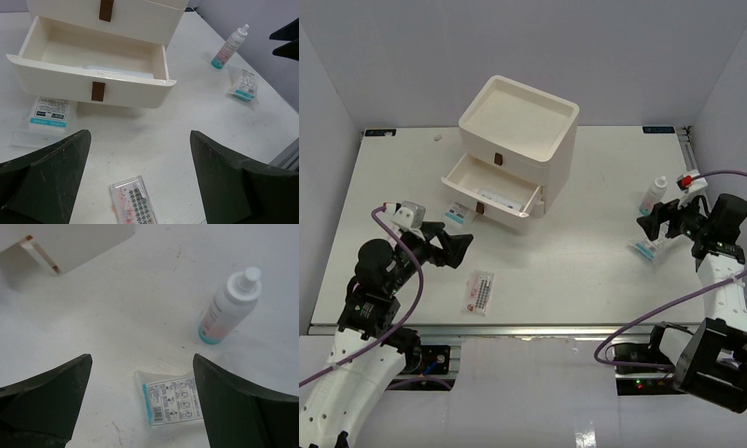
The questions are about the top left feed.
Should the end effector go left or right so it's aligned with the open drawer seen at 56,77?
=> Left
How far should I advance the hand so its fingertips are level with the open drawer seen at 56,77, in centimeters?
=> About 14.3cm
